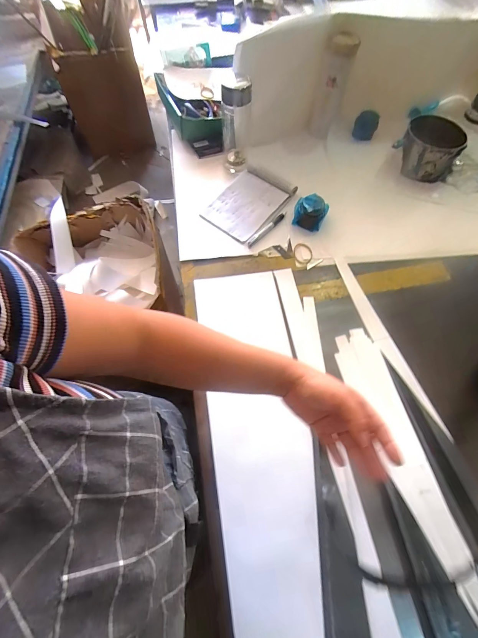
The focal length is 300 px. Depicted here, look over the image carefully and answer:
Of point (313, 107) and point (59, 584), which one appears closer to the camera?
point (59, 584)

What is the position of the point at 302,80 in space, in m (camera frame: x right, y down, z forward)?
(0.158, -0.598, 0.745)

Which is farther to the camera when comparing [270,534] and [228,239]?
[228,239]

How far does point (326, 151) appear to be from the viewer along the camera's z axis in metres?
0.86

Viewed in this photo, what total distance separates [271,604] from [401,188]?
0.89 metres

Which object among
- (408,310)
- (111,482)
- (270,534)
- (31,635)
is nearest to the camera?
(31,635)

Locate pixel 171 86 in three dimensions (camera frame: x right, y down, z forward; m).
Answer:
(-0.236, -0.815, 1.044)

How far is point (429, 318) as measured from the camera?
0.60 metres

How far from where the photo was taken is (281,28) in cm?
64.8

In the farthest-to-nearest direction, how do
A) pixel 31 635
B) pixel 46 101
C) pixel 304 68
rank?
pixel 46 101 → pixel 304 68 → pixel 31 635

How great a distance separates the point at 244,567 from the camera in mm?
408

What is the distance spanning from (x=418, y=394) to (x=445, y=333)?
0.499 feet

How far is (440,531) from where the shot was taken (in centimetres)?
40.0

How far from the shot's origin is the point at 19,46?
5.341 ft

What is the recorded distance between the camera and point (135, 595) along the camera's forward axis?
7.38 inches

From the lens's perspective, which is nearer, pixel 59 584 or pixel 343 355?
pixel 59 584

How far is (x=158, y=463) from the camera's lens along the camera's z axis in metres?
0.24

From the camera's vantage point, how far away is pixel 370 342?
55.8 cm

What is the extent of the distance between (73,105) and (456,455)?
2.45 meters

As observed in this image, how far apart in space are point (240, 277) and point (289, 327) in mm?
150

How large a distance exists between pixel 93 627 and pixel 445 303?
699mm

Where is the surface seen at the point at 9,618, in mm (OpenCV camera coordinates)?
(-106, 138, 137)

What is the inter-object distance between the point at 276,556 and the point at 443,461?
299 mm
